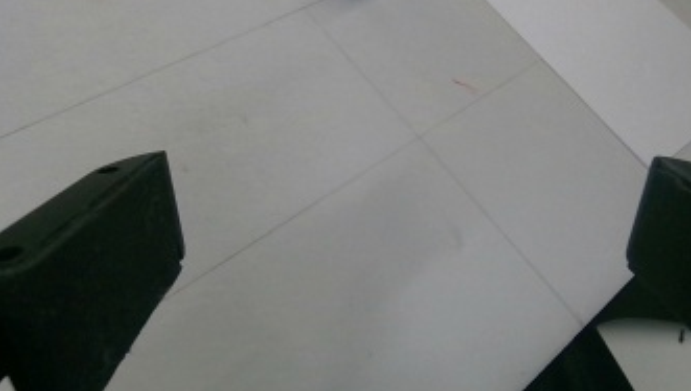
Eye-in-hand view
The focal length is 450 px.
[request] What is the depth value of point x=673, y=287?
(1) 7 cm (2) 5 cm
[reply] 1
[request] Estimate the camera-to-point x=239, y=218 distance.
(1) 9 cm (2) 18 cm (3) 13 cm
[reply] 2
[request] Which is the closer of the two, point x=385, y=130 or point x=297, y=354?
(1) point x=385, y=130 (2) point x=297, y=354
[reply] 2
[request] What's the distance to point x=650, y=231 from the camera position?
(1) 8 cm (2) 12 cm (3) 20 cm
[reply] 1
